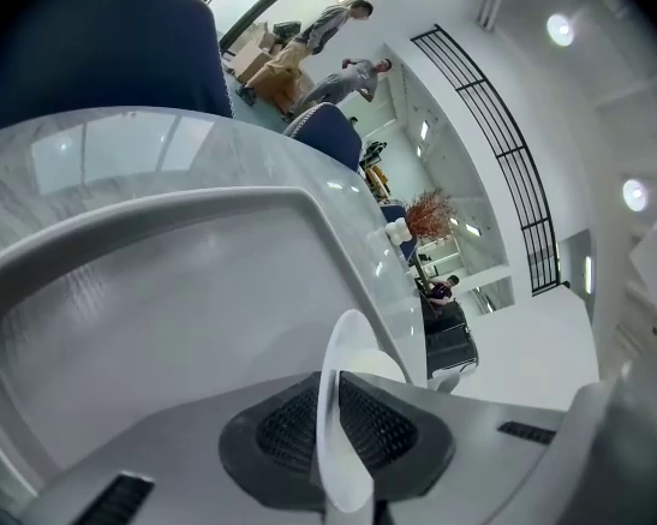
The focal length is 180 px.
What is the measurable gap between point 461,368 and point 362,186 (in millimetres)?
3015

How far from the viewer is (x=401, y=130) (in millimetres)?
4195

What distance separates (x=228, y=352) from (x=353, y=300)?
148 millimetres

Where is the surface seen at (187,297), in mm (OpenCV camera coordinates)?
(-70, 16, 77)

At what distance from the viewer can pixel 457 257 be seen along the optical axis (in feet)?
13.512

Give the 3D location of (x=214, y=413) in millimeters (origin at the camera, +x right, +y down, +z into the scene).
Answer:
(-55, 70, 61)

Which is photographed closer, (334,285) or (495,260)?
(334,285)

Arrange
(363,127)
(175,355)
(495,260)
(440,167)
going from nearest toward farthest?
(175,355)
(495,260)
(440,167)
(363,127)

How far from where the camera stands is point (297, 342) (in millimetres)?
120

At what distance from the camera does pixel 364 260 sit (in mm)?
318

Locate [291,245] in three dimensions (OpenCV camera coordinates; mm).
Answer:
(-32, -15, 158)

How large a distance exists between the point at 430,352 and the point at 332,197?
292.0 cm

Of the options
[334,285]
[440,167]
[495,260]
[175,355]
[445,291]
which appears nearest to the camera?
[175,355]

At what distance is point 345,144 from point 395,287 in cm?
45.7

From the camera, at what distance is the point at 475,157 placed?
247.5cm

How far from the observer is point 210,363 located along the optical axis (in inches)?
2.84

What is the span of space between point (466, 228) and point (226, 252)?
5.356 meters

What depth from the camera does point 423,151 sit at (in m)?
4.279

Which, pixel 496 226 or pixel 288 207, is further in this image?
pixel 496 226

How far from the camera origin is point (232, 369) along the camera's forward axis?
0.079 metres

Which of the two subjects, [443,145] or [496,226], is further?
[443,145]

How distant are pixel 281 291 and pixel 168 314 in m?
0.074

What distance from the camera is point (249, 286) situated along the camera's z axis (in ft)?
0.358
